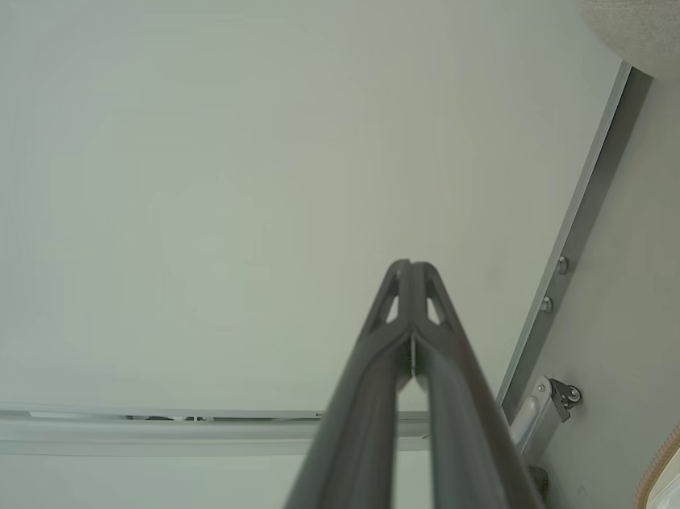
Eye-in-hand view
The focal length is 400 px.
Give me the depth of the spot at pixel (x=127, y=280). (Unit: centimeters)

72.5 cm

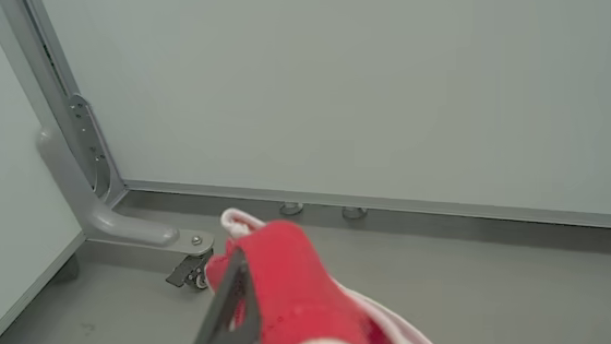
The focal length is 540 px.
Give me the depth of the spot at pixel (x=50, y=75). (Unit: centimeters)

74.1 cm

